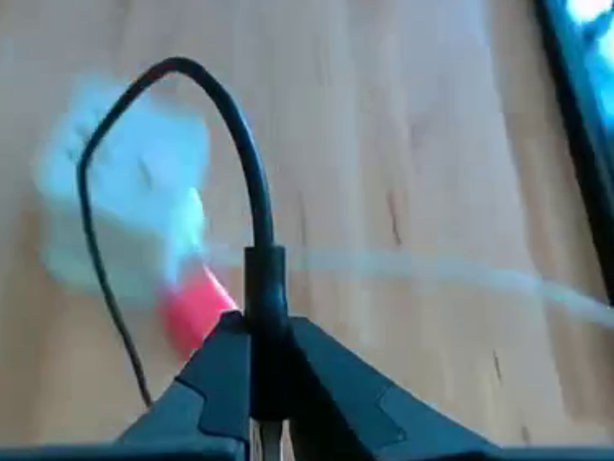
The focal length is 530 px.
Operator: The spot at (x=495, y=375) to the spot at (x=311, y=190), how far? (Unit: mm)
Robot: Around 171 millimetres.
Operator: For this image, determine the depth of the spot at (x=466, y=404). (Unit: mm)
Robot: Around 345 millimetres.
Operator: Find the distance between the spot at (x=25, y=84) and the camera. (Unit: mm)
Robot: Around 344 millimetres.
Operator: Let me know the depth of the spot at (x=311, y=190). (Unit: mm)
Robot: Around 380 millimetres.
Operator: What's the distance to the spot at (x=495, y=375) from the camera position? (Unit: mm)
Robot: Around 361 millimetres.
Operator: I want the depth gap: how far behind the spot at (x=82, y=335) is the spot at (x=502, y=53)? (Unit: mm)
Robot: Around 230 millimetres.
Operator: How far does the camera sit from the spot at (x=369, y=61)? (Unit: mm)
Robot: Around 457 millimetres.
